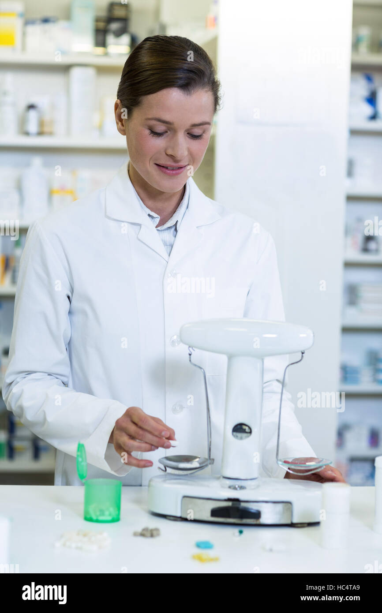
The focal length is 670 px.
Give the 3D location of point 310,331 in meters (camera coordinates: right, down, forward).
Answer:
(0.19, 0.04, 1.08)

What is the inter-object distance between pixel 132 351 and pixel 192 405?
172 mm

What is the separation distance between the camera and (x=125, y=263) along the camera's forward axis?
141 cm

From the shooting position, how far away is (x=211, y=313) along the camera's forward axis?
1438 millimetres

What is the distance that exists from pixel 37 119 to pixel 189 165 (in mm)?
2159

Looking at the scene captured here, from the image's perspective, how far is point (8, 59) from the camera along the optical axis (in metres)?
3.22

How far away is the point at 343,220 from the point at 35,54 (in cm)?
173

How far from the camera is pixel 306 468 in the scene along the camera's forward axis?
1070 millimetres

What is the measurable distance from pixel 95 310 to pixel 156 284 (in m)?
0.14

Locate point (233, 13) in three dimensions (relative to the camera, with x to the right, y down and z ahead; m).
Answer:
(0.16, -1.13, 2.57)

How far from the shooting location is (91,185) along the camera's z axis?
330cm

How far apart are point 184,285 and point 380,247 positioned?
2.30 metres

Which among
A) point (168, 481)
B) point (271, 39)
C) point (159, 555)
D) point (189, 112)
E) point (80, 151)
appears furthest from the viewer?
point (80, 151)

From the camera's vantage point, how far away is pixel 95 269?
139cm

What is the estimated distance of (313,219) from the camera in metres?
2.62

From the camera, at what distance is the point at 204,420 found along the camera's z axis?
142 centimetres

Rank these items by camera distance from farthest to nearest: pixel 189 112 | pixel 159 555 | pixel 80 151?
1. pixel 80 151
2. pixel 189 112
3. pixel 159 555

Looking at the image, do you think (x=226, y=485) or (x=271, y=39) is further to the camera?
(x=271, y=39)

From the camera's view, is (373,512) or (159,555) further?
(373,512)

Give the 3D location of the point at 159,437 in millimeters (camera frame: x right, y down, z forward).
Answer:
(-49, 202, 1029)

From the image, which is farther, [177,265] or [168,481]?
[177,265]

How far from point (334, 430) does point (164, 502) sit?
5.61 feet

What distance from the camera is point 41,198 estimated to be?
10.7 feet
